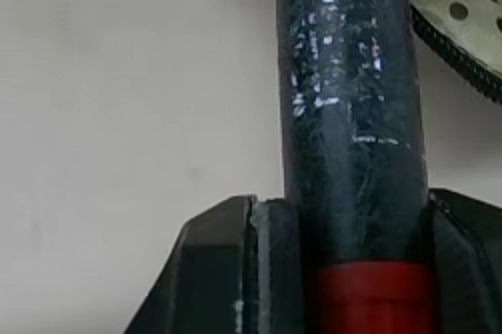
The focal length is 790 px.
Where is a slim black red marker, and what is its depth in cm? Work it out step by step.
Position in the image: (349, 85)
Edge pixels: (284, 160), (423, 148)
Size in pixels = √((423 − 284)² + (160 − 148)²) = 140 px
Actual size ≈ 1.7 cm
Distance = focal length × actual size / size in pixels = 790 × 1.7 / 140 = 9.6 cm
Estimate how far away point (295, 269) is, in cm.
7.7
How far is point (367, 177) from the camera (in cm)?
8.9
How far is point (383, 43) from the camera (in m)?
0.099
